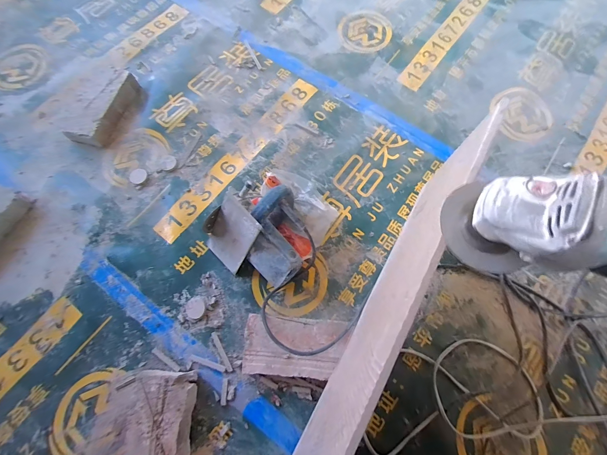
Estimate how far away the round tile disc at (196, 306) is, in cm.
58.4
